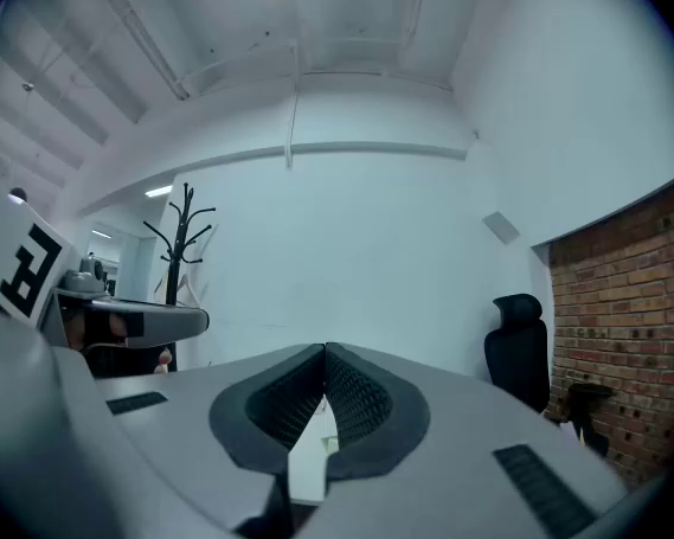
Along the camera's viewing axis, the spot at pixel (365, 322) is 89.3 cm out.
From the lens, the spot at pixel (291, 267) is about 94.9 cm away.
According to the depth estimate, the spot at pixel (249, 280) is 94.0 cm from the camera.
